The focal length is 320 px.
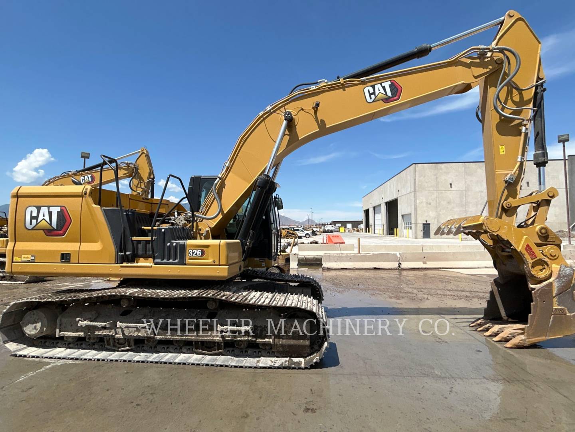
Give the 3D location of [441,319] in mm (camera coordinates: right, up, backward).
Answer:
(2924, -1958, -6180)

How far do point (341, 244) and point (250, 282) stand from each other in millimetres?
11765

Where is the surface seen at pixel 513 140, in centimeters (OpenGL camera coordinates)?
(345, 115, -494)

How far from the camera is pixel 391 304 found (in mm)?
7348

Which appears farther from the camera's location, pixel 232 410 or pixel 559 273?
pixel 559 273

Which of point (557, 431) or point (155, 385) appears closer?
point (557, 431)

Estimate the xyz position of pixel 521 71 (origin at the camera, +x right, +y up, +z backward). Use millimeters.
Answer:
(3569, 2198, -4953)

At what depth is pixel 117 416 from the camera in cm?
305

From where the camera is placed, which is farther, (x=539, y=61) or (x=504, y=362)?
(x=539, y=61)

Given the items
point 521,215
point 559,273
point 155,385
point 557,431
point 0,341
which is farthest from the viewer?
point 521,215

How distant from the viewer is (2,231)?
1234 centimetres

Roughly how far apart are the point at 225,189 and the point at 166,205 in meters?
1.82

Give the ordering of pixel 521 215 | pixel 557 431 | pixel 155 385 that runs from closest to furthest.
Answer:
pixel 557 431 < pixel 155 385 < pixel 521 215

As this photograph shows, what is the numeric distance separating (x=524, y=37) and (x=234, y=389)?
640 cm

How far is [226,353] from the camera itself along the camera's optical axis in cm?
430

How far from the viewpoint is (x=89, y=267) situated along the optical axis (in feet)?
14.6

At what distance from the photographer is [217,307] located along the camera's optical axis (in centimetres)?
438

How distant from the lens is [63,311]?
4605 millimetres

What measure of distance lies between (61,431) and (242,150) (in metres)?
3.83

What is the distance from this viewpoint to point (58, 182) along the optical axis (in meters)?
12.0

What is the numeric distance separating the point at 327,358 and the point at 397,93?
13.3 feet

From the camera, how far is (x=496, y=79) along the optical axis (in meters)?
5.04

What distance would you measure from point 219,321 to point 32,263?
2.73m
